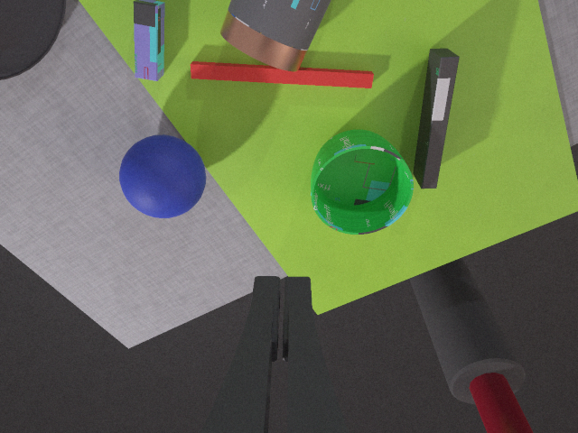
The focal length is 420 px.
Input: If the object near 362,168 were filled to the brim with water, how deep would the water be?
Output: 3.9 cm
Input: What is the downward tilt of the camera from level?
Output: 57 deg
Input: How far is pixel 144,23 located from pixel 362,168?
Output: 20.2 cm
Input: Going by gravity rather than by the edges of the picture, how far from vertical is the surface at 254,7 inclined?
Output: 62 deg
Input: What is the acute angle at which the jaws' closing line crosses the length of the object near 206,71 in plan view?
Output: 3 deg
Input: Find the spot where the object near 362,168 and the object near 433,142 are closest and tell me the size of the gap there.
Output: 1.2 cm
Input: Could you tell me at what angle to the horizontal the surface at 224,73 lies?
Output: 0 deg
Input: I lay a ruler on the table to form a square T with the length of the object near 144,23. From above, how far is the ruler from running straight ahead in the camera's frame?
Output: 80 deg
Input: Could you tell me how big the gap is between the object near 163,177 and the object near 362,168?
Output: 8.5 cm
